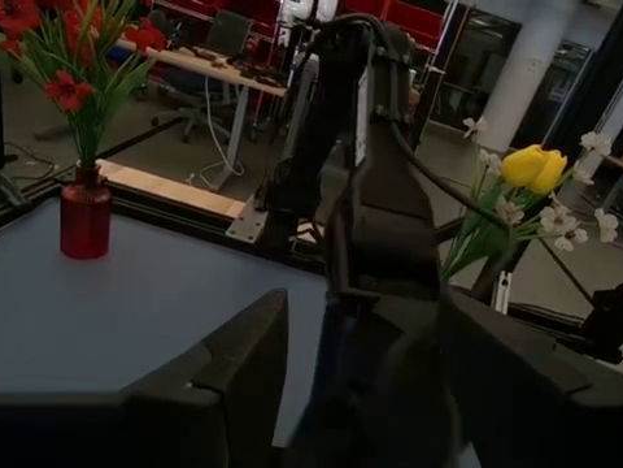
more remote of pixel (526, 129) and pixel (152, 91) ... pixel (526, 129)
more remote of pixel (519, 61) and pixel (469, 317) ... pixel (519, 61)
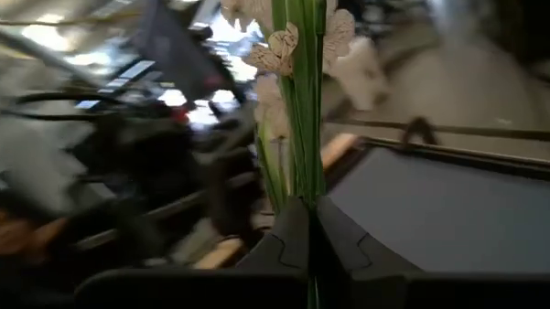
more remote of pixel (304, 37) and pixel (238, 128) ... pixel (238, 128)
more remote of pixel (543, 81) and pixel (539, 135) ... pixel (543, 81)
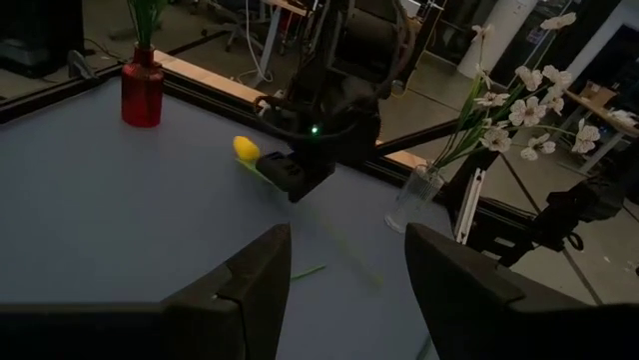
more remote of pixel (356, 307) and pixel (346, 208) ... pixel (346, 208)
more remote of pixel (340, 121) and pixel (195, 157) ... pixel (195, 157)
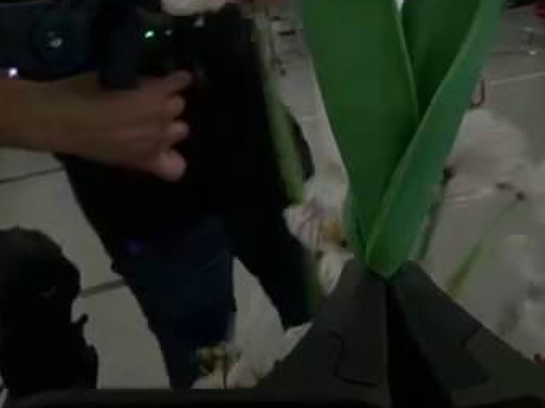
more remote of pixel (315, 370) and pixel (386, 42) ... pixel (386, 42)
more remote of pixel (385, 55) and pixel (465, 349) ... pixel (385, 55)
